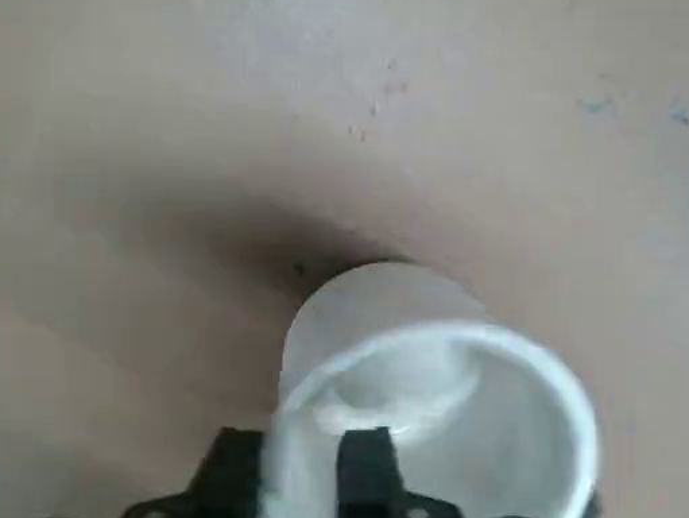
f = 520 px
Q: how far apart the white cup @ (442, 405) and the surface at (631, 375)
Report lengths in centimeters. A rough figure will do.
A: That's roughly 9 centimeters.
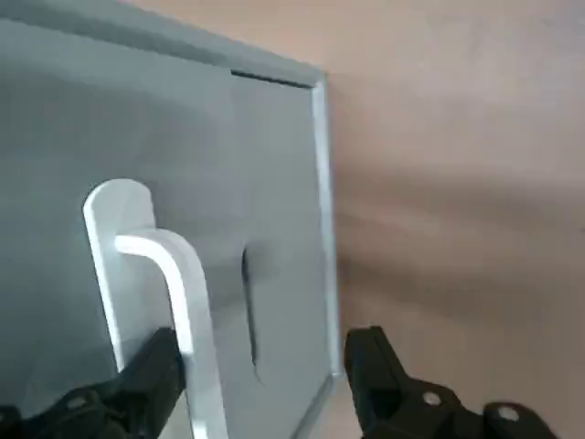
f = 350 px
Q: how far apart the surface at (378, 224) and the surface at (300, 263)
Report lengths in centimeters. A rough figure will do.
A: That's roughly 9 centimeters.
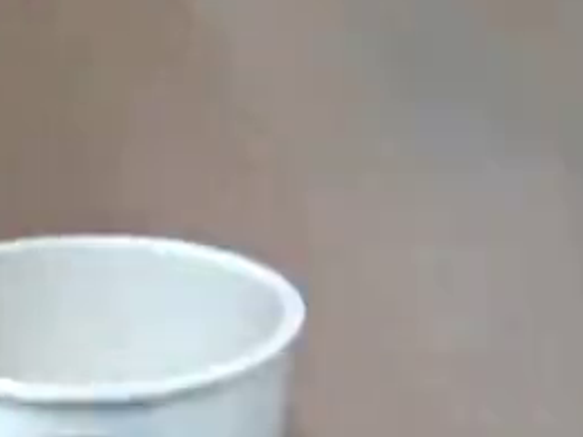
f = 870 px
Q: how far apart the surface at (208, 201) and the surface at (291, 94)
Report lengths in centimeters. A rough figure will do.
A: That's roughly 6 centimeters.
